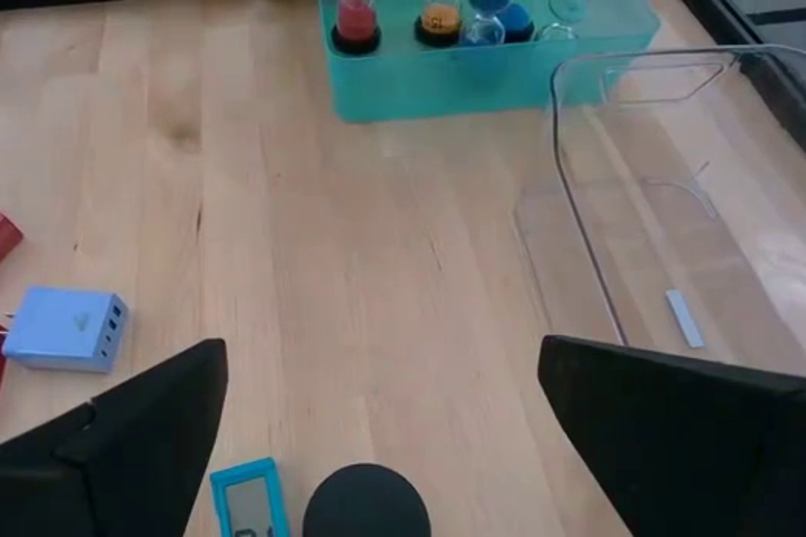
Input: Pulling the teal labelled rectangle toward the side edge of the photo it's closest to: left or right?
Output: Left.
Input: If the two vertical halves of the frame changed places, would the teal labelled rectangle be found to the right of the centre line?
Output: Yes.
